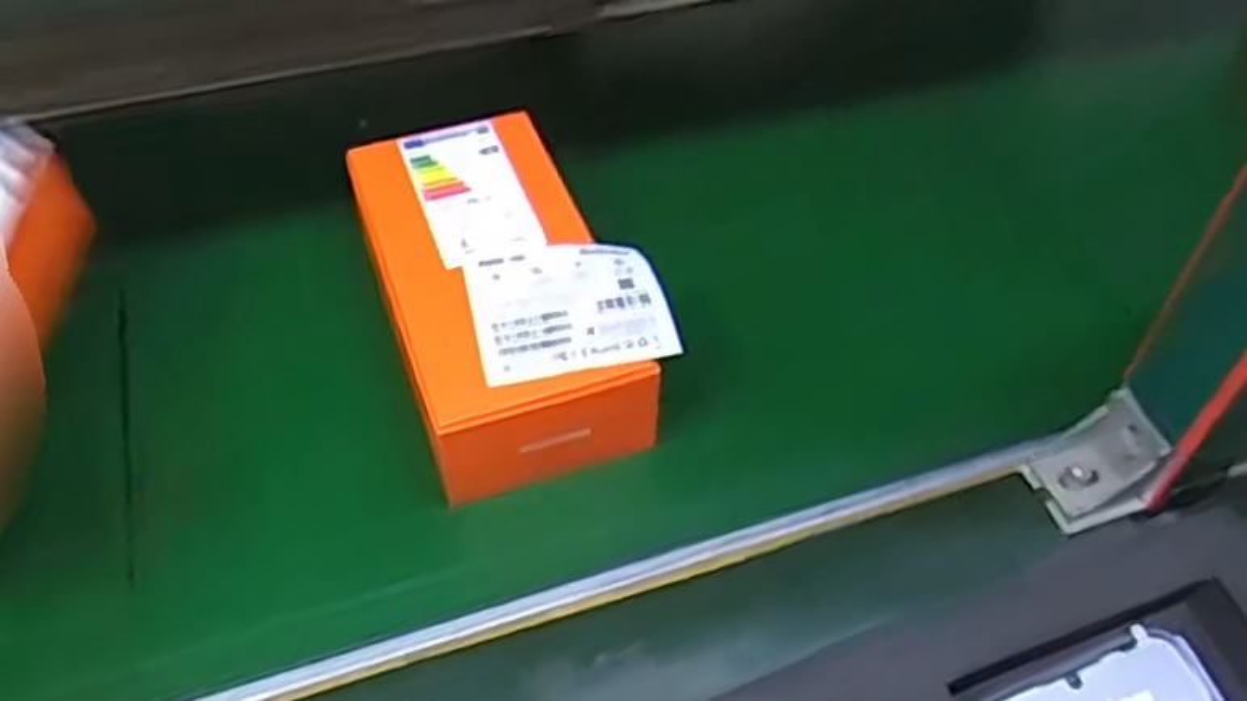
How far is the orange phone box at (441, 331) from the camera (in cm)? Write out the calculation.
Endpoints: (499, 115), (606, 461)
Actual span ≈ 17.3 cm
Span in the image = √((606 − 499)² + (461 − 115)²) = 362 px
Focal length ≈ 1060 px
Distance = focal length × actual span / span in the image = 1060 × 17.3 / 362 = 50.7 cm
